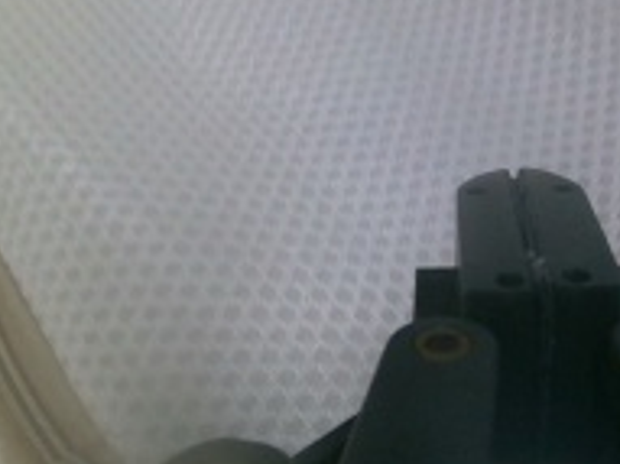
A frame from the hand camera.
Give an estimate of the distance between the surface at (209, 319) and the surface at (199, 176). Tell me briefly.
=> About 1.4 inches.
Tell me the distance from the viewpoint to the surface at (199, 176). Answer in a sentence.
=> The camera is 5.4 inches from the surface at (199, 176).
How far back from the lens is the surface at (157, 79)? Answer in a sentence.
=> Its depth is about 6.4 inches.
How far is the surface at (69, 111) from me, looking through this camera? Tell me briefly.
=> Approximately 6.2 inches.
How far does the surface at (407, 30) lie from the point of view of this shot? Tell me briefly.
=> Around 6.2 inches.
